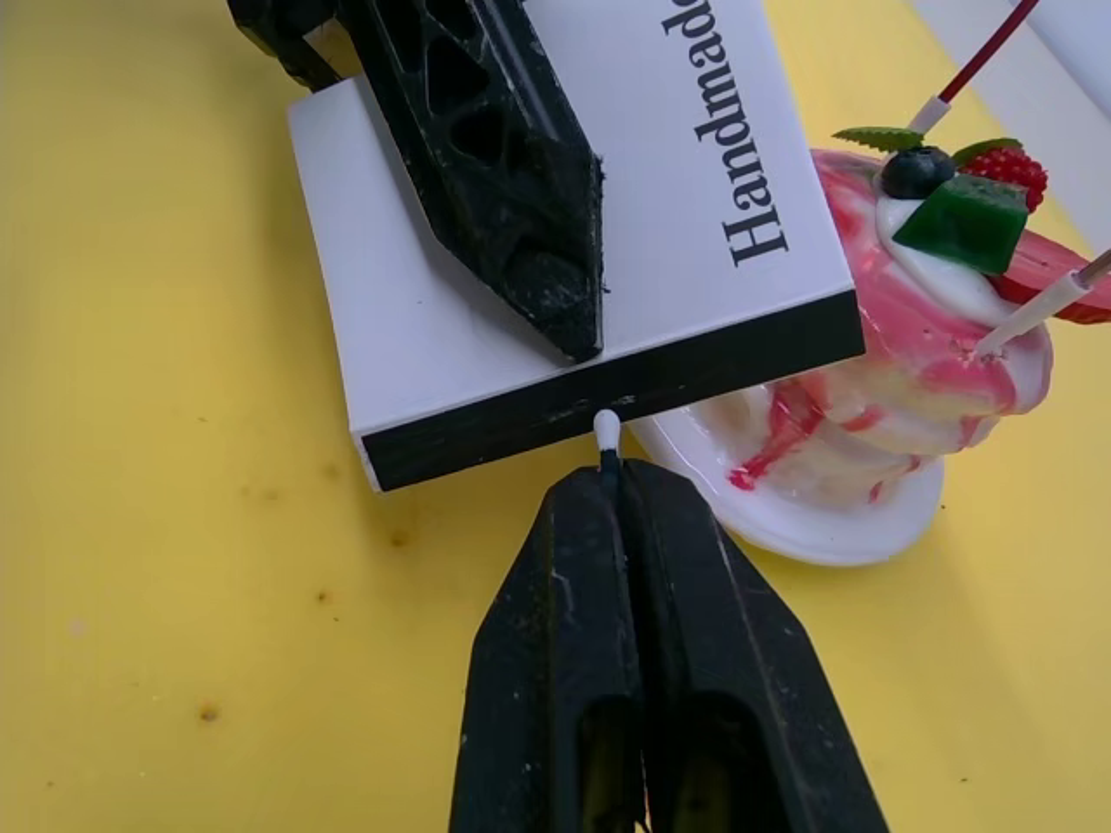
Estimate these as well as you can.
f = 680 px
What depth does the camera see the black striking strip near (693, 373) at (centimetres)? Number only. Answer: 10.8
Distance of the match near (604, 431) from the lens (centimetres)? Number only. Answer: 11.0
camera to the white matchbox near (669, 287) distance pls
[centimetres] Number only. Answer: 10.6
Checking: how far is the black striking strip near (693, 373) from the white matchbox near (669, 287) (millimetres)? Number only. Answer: 14
